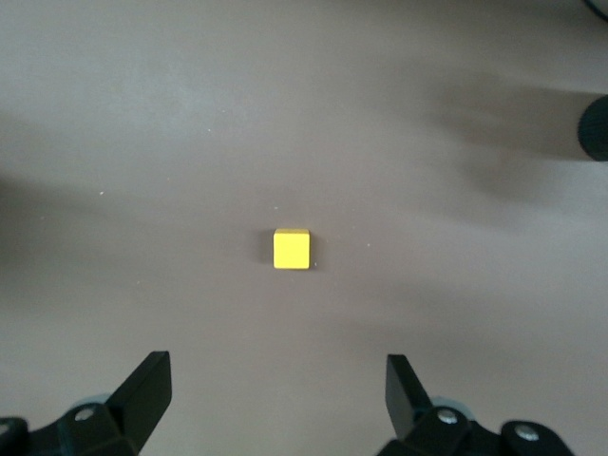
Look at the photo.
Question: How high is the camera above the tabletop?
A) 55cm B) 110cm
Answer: A

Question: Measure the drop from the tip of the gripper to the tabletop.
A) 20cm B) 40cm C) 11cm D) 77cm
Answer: B

